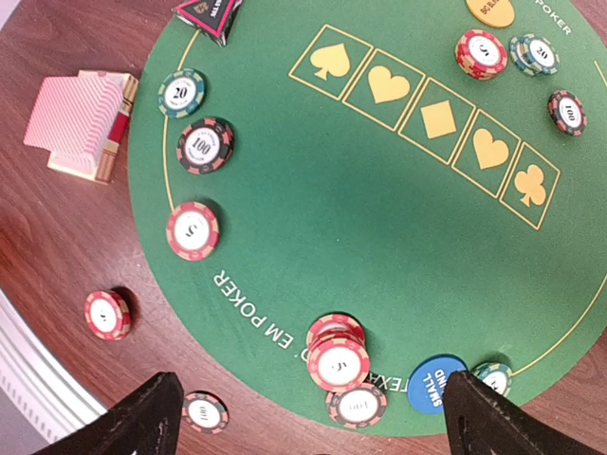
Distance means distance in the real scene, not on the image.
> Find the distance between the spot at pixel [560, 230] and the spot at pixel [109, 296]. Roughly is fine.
0.36 m
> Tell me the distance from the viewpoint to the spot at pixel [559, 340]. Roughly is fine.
0.20 m
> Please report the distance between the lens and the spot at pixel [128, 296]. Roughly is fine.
0.23 m
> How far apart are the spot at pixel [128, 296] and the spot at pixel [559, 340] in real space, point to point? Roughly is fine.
0.36 m
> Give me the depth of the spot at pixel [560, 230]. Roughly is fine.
0.20 m
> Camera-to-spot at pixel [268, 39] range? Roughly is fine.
0.22 m
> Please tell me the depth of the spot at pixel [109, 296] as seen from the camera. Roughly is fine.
0.21 m
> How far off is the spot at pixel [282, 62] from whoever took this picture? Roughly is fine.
0.22 m
